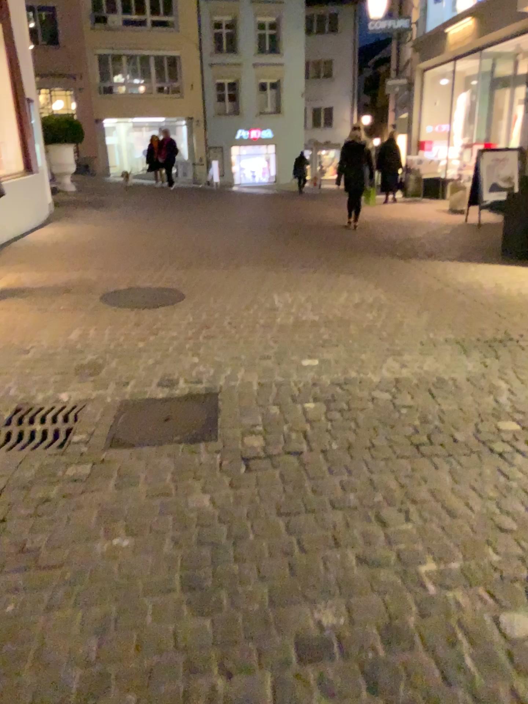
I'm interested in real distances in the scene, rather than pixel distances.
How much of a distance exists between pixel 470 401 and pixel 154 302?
9.20 feet

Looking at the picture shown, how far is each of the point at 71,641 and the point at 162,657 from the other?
0.26 meters

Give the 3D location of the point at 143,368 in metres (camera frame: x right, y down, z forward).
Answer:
(-0.73, 0.15, 3.51)

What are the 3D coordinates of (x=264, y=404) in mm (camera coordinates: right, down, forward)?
(6, 305, 2949)

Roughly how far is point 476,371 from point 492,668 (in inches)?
85.5

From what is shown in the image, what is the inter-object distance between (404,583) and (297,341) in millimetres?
2350

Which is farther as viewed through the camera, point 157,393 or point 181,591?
point 157,393

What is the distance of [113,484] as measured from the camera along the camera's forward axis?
7.60 ft

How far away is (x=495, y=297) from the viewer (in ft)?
15.9

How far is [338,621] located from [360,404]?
1.46 meters

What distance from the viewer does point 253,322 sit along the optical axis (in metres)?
4.40

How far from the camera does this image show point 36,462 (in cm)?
252

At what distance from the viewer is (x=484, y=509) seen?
6.69 feet

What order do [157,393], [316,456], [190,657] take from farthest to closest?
[157,393]
[316,456]
[190,657]

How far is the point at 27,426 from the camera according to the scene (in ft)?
9.26

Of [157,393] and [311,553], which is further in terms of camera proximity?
[157,393]

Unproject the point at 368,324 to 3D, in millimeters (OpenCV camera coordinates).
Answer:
(782, -146, 4289)

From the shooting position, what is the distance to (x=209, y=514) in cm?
207

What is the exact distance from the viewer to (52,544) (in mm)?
1971

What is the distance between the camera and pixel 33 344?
3.99 meters

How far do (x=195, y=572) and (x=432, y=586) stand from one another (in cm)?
71

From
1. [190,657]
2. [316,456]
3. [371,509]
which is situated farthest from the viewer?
[316,456]

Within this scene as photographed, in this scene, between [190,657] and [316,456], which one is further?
[316,456]
